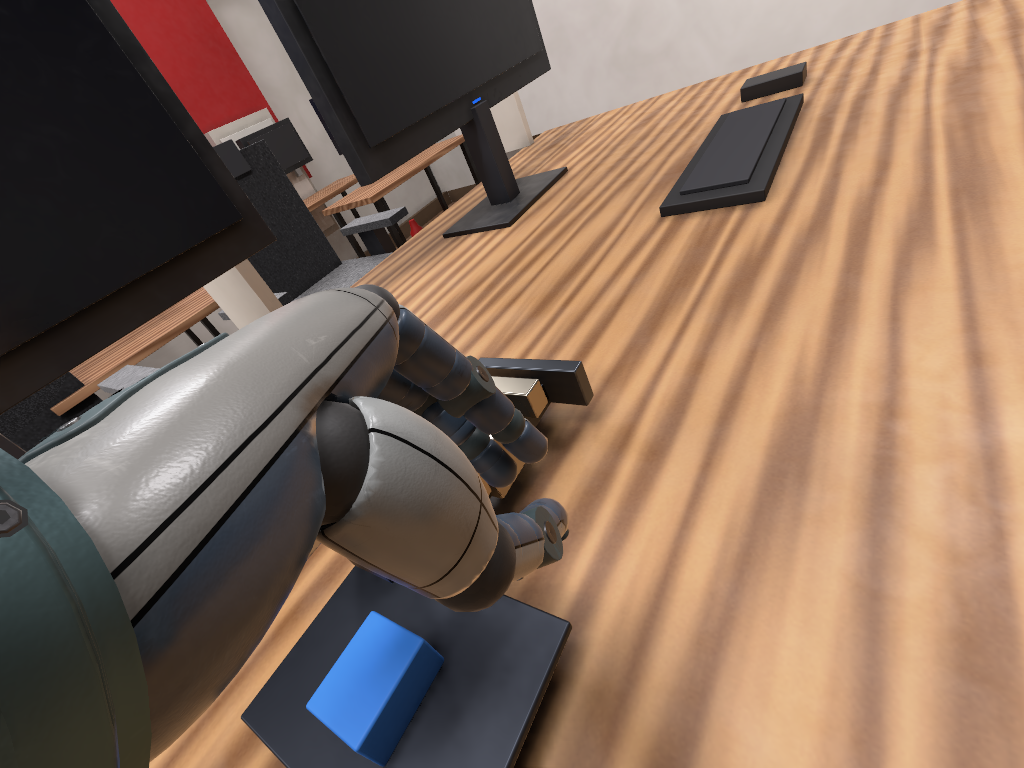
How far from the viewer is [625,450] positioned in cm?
41.0

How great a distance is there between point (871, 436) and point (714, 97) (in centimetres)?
117.6

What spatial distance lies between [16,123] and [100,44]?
0.138 m

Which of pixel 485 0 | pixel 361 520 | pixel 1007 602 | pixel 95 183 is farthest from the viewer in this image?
pixel 485 0

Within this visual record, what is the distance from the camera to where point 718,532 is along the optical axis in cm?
32.3

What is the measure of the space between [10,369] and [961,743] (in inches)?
32.47

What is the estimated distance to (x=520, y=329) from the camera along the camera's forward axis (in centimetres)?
64.4

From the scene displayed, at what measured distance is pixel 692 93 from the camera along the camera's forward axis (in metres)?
1.309

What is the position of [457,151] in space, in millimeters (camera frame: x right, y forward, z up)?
(-500, 4304, 2133)

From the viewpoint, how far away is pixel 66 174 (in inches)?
20.97

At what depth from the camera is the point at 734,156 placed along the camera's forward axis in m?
0.766

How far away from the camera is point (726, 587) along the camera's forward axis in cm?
29.4

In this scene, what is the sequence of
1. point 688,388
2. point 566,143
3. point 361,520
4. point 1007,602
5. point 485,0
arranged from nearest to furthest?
point 361,520
point 1007,602
point 688,388
point 485,0
point 566,143

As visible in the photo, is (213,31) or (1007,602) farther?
(213,31)

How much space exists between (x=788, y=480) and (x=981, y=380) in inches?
6.20

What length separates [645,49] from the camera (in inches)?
115.25

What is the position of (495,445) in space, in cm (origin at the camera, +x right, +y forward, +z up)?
(-0.6, 18.2, -2.4)

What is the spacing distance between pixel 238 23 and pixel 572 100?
7.585 ft

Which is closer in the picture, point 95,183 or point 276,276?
point 95,183

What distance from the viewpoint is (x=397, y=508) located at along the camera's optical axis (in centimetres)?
8.2

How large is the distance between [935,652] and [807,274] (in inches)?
15.07

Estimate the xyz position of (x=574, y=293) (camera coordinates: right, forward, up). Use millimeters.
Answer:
(89, 666, 128)
